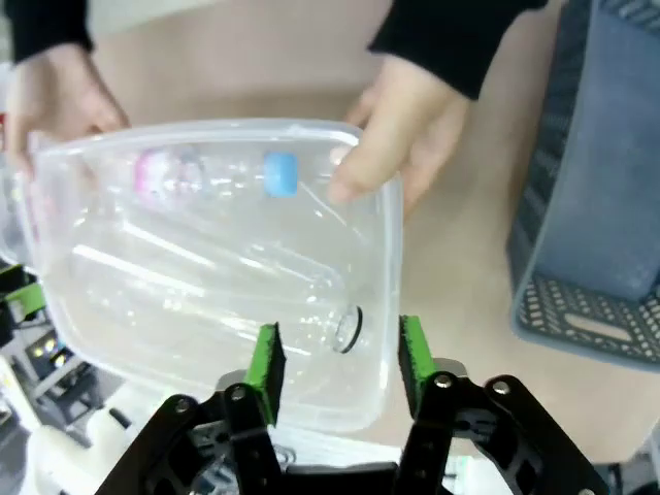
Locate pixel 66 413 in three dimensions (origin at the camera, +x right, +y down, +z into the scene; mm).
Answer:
(-1970, 1174, 2121)

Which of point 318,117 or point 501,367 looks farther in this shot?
point 501,367

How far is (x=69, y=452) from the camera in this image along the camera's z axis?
551mm

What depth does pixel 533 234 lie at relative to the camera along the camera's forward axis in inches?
9.63

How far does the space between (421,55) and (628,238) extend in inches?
12.68

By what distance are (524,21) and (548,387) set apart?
421 mm

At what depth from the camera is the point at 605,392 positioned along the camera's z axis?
38.0 centimetres

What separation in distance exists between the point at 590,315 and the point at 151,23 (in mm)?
586

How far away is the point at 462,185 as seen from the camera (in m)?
0.35

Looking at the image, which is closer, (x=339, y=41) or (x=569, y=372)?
(x=339, y=41)

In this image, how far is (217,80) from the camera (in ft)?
1.22

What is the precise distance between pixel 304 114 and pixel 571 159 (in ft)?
0.89

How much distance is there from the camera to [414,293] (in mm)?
407

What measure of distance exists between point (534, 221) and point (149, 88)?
0.45 metres

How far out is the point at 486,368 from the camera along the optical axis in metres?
0.42

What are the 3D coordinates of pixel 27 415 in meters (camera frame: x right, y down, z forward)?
(-1.479, 0.778, 1.265)

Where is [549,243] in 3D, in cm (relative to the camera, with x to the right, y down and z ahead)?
(22.5, -1.2, 34.1)

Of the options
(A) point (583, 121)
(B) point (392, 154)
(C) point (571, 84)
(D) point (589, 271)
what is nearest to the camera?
(B) point (392, 154)

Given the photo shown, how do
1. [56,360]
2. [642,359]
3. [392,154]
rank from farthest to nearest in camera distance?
[56,360], [642,359], [392,154]

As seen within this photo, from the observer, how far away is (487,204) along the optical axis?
346 mm

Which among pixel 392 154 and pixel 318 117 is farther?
pixel 318 117

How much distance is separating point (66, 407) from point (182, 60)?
284.3cm

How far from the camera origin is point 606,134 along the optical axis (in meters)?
0.28
